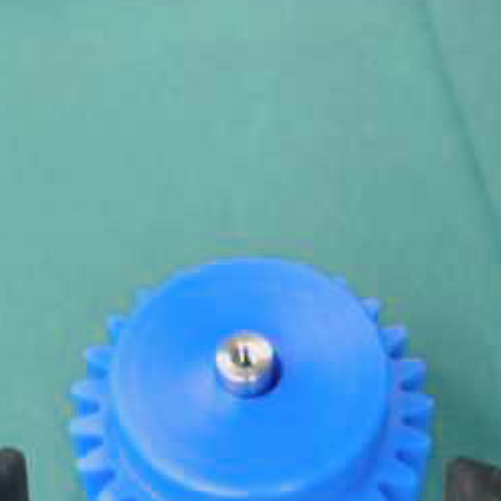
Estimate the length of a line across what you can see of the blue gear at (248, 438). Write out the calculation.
Real size ≈ 7.8 cm
Edge pixels: (70, 424), (429, 453)
Size in the image = √((429 - 70)² + (453 - 424)²) = 360 px
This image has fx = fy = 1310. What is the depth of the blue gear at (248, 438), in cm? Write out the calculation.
Distance from the camera = focal length · real size / size in the image = 1310 · 7.8 / 360 = 28.4 cm
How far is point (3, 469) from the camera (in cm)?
15.0
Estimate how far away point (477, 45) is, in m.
0.378
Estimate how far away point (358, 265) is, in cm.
34.1
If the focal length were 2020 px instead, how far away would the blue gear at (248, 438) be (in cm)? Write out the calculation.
Distance from the camera = focal length · real size / size in the image = 2020 · 7.8 / 360 = 43.8 cm
